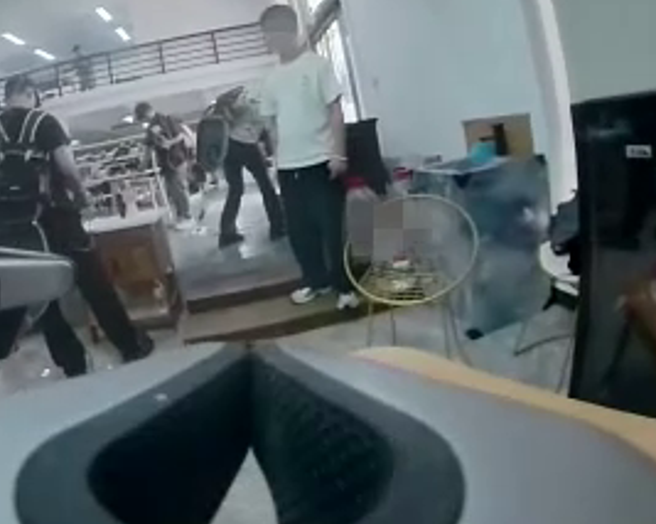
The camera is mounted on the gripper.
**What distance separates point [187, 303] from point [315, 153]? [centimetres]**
134

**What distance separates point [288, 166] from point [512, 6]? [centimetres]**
146

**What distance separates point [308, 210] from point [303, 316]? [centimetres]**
62

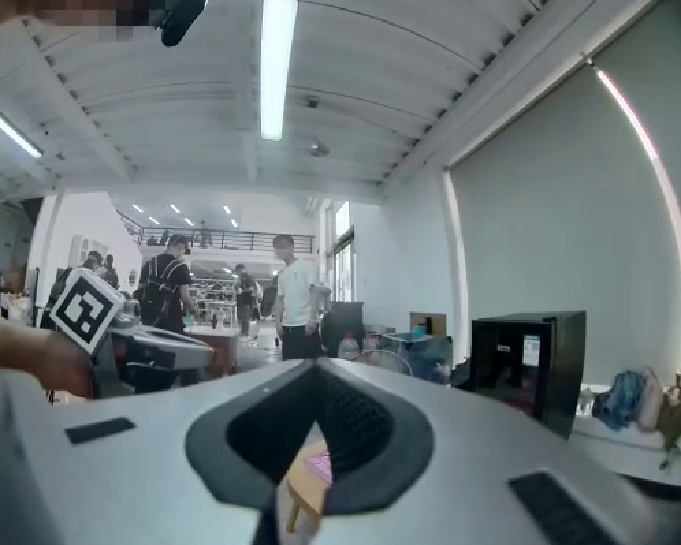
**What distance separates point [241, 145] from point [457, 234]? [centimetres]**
263

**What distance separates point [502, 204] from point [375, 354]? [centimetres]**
188

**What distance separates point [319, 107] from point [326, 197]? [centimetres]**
138

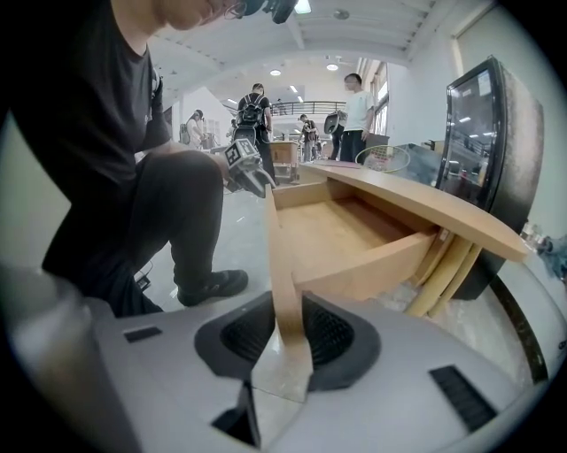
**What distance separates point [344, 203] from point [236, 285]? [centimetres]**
54

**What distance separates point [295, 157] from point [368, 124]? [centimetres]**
140

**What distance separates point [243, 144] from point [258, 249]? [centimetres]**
60

